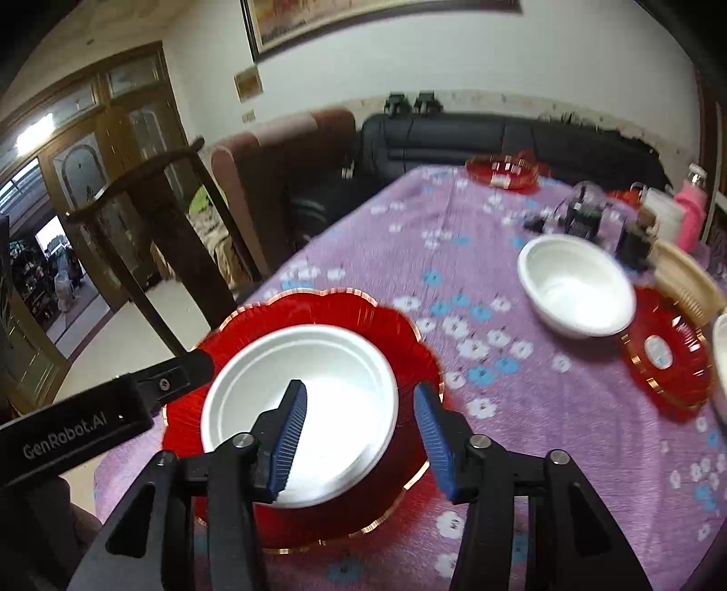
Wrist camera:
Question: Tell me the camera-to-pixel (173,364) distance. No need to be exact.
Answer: 4 in

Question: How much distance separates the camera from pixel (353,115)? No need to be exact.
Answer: 60 in

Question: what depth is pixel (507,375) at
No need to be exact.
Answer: 8 in

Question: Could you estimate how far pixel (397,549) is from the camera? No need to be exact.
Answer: 5 in

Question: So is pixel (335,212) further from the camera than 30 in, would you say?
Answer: yes

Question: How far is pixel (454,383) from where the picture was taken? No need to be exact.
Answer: 8 in

